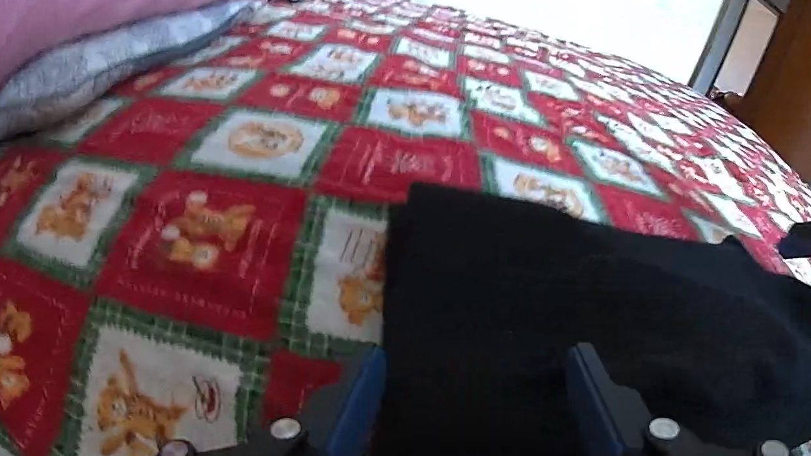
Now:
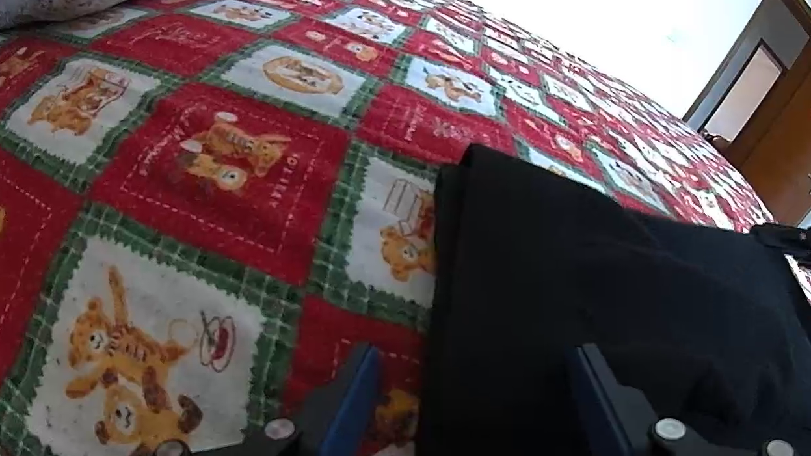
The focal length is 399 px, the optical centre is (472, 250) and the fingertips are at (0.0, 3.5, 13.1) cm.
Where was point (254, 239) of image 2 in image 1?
[229, 308]
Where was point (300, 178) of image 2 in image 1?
[264, 244]
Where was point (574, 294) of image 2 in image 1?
[524, 320]
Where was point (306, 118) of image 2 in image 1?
[267, 184]
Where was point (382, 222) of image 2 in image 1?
[339, 272]
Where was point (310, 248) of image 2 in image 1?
[275, 308]
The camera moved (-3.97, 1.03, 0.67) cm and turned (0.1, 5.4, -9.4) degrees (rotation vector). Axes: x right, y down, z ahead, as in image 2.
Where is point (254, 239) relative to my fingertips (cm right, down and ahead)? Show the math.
In image 1: (229, 308)
Lens distortion: too large to triangulate
Depth by eye ≈ 12.3 cm
Right of the camera ≈ -7.5 cm
Down from the camera ≈ -0.4 cm
Offset = (right, down, depth) - fingertips = (-7.5, -0.4, 12.3) - (0.0, 3.5, 13.1) = (-7.5, -3.9, -0.8) cm
Between the fingers? no
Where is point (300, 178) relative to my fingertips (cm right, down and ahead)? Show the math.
In image 1: (264, 244)
Lens distortion: too large to triangulate
Depth by eye ≈ 15.0 cm
Right of the camera ≈ -7.0 cm
Down from the camera ≈ -2.9 cm
Offset = (right, down, depth) - fingertips = (-7.0, -2.9, 15.0) - (0.0, 3.5, 13.1) = (-7.0, -6.4, 1.9) cm
Between the fingers? no
